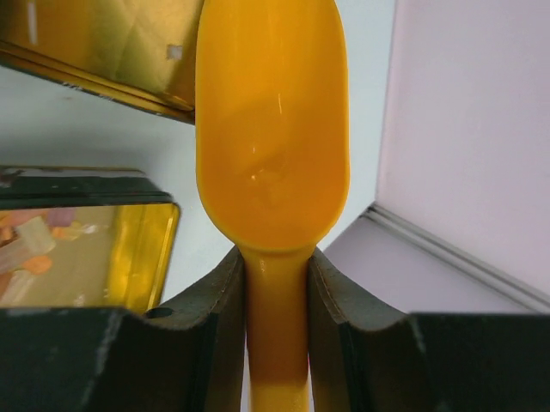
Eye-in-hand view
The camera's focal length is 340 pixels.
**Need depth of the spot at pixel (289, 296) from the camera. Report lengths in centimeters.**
11.4 centimeters

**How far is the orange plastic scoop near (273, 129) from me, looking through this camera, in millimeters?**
111 millimeters

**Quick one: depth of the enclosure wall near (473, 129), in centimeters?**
45.8 centimeters

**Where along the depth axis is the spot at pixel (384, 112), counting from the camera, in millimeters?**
525 millimeters

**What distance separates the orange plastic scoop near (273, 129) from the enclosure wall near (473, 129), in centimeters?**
44.8 centimeters

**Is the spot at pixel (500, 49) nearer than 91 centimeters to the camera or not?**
yes

